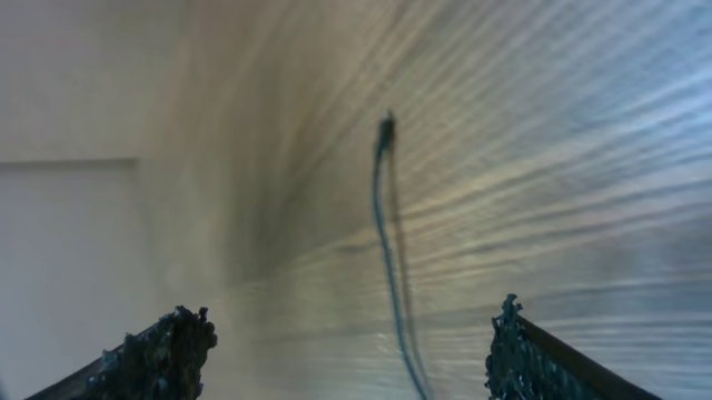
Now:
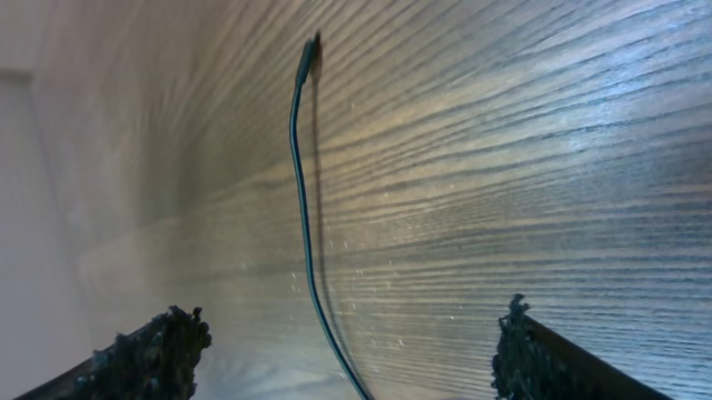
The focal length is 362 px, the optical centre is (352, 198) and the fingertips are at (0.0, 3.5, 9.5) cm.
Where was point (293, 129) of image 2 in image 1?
[373, 197]
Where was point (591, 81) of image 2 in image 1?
[676, 141]
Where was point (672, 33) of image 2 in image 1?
out of view
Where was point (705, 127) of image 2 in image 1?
out of view
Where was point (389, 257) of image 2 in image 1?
[480, 317]
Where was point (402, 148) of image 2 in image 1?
[482, 211]
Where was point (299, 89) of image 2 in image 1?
[376, 162]
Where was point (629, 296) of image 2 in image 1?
out of view
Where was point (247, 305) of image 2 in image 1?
[334, 364]
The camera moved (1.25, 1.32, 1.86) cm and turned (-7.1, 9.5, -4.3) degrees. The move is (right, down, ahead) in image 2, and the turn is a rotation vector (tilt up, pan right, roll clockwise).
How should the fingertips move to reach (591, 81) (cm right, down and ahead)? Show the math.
In image 1: (676, 141)
Lens distortion: small
With the camera's turn undone = (676, 141) rotated by (7.1, -9.5, 4.3) degrees = (591, 124)
Parallax in y = 124 - 81 = 43 px
Pixels from centre = 124 - 198 = -74 px
Depth = (focal length * move down - pixels from centre * move ahead) / parallax = (362 * 1.32 - (-74) * 1.86) / 43 = (477.84 - (-137.64)) / 43 = 615.48 / 43 = 14.3 cm
Right of the camera = (x - centre x) * depth / focal length = (591 - 352) * 14.3 / 362 = 9.4 cm
Down from the camera = (y - centre y) * depth / focal length = (81 - 198) * 14.3 / 362 = -4.6 cm
Offset = (right, down, depth) - fingertips = (9.4, -4.6, 14.3) - (0.0, 3.5, 9.5) = (9.4, -8.1, 4.8) cm
Between the fingers? no
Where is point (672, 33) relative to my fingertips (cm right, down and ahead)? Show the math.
In image 1: out of view, so can't triangulate
Depth ~ 12.2 cm
Right of the camera = (x - centre x) * depth / focal length = (672 - 352) * 12.2 / 362 = 10.8 cm
Down from the camera = (y - centre y) * depth / focal length = (33 - 198) * 12.2 / 362 = -5.6 cm
Offset = (right, down, depth) - fingertips = (10.8, -5.6, 12.2) - (0.0, 3.5, 9.5) = (10.8, -9.1, 2.7) cm
Between the fingers? no
